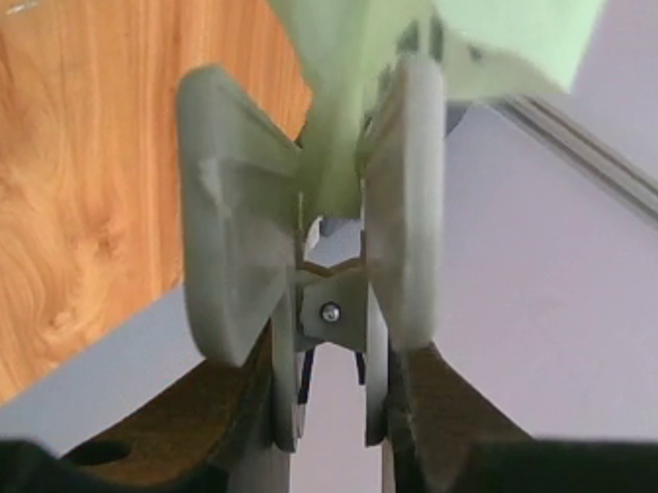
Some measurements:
Distance from camera: which is greater, pixel (451, 132) or pixel (586, 380)?
pixel (451, 132)

what is distance of pixel (604, 376) to the camera
Roughly is fine.
approximately 67 cm

Can you estimate how far pixel (451, 132) is from pixel (586, 380)? Roughly is fine.
approximately 30 cm

Pixel (44, 304) or pixel (613, 10), which one's closer?
pixel (44, 304)

More than 25 cm between the camera and pixel (4, 63)? Yes or no?
yes

how far away is pixel (586, 73) from the camera in this shot
Roughly is fine.
approximately 77 cm

Pixel (613, 10) to pixel (4, 63), how far? Roughly is fine.
approximately 59 cm

